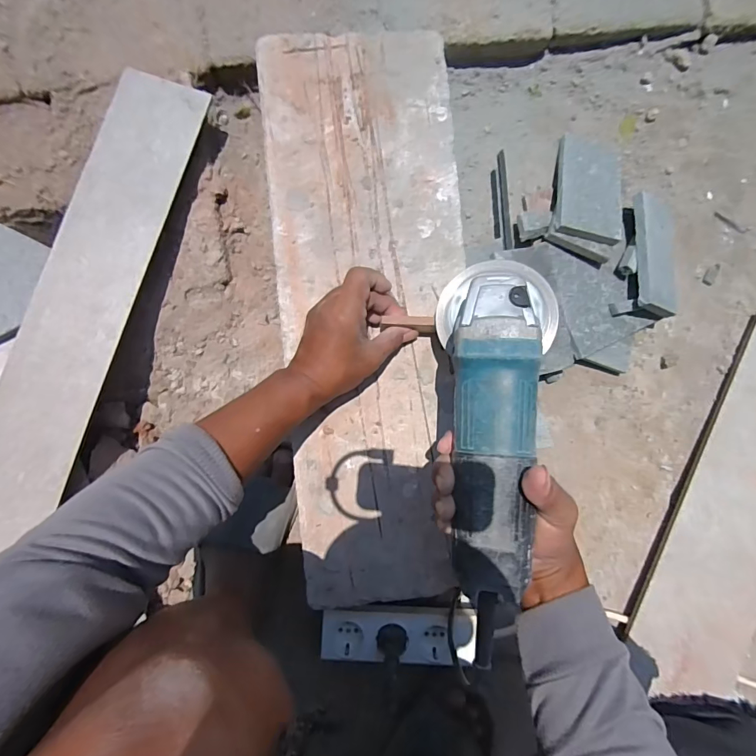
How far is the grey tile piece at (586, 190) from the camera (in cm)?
52.1
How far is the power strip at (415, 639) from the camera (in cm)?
48.5
